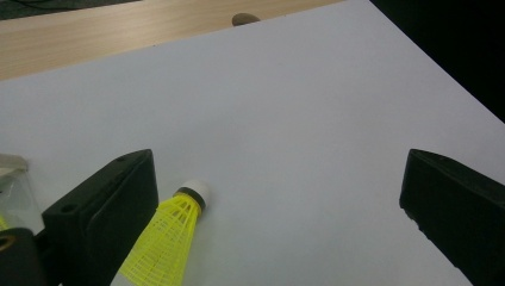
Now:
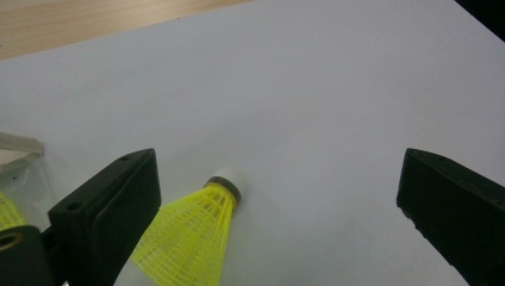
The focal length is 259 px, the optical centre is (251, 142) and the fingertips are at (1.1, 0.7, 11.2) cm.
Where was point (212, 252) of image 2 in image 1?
[179, 252]
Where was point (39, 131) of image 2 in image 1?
[24, 150]
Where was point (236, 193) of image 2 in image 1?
[201, 202]
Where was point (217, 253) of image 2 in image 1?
[183, 253]
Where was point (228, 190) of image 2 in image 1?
[194, 199]
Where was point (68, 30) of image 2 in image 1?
[51, 54]
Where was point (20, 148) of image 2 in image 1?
[7, 165]
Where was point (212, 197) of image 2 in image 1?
[179, 204]
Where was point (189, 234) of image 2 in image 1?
[160, 237]
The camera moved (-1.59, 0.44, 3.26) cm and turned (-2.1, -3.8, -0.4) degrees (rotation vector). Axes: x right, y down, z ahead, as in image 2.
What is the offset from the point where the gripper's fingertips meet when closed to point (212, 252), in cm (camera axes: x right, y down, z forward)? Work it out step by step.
Same point in image 1: (179, 252)
Lens distortion: small
Without the rotation = (179, 252) rotated by (2.1, 3.8, 0.4) degrees = (197, 239)
Disparity in x = 197 - 212 = -15 px
Pixels from centre = 197 - 251 = -54 px
Depth = (focal length * move right - pixels from centre * move ahead) / disparity = (259 * (-1.59) - (-54) * 3.26) / (-15) = (-411.81 - (-176.04)) / (-15) = -235.77 / (-15) = 15.7 cm
Right of the camera = (x - centre x) * depth / focal length = (212 - 251) * 15.7 / 259 = -2.4 cm
Down from the camera = (y - centre y) * depth / focal length = (252 - 142) * 15.7 / 259 = 6.7 cm
Offset = (right, down, depth) - fingertips = (-2.4, 6.7, 15.7) - (1.1, 0.7, 11.2) = (-3.5, 6.0, 4.5) cm
Between the fingers? no
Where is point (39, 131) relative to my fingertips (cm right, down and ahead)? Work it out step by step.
Same point in image 1: (24, 150)
Lens distortion: small, but the parallax is too slight for a reliable depth
Depth: about 18.1 cm
Right of the camera: about -15.0 cm
Down from the camera: about -0.8 cm
Offset = (right, down, depth) - fingertips = (-15.0, -0.8, 18.1) - (1.1, 0.7, 11.2) = (-16.1, -1.5, 6.9) cm
Between the fingers? no
